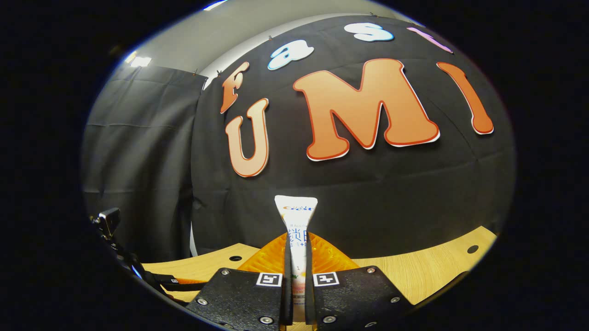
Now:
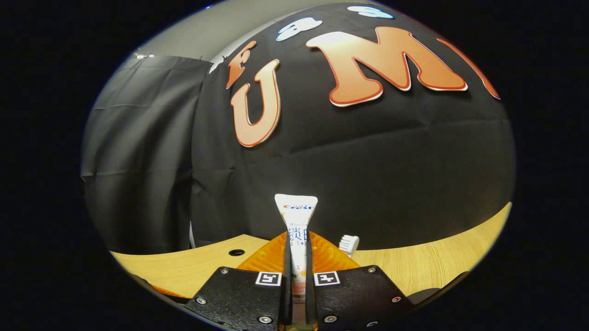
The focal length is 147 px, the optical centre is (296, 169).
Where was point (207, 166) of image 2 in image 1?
[206, 187]
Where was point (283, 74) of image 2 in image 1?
[272, 115]
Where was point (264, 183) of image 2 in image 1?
[256, 206]
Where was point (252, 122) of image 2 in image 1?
[245, 157]
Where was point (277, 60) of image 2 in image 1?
[266, 100]
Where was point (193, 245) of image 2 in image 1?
[195, 254]
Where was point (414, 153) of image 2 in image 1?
[366, 199]
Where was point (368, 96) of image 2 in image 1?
[336, 154]
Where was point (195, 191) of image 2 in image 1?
[196, 207]
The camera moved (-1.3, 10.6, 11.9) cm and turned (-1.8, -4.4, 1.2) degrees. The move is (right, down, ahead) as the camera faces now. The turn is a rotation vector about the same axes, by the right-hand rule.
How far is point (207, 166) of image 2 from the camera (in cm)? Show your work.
Same point in image 1: (206, 187)
Lens distortion: too large to triangulate
Estimated depth ≈ 57.8 cm
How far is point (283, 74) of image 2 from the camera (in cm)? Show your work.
Same point in image 1: (272, 115)
Lens distortion: too large to triangulate
Estimated depth ≈ 35.5 cm
